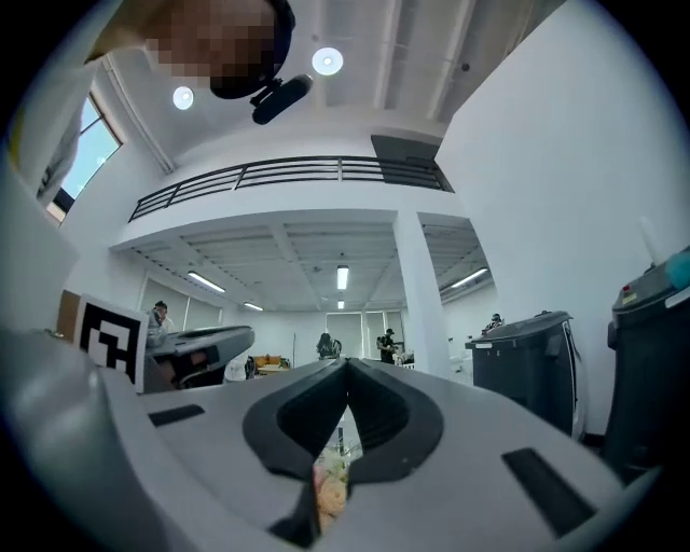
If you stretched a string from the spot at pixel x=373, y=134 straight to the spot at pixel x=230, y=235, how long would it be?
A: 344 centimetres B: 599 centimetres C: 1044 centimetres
A
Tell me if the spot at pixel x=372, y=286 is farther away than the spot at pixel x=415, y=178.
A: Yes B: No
A
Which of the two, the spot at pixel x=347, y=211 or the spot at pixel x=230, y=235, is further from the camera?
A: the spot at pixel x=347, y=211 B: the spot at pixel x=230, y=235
B
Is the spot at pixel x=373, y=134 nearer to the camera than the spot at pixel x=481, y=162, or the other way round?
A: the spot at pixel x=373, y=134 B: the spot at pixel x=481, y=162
B
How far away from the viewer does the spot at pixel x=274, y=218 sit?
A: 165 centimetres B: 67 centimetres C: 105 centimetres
A
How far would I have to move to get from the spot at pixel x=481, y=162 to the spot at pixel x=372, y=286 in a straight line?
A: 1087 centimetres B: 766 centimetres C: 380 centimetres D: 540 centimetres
C
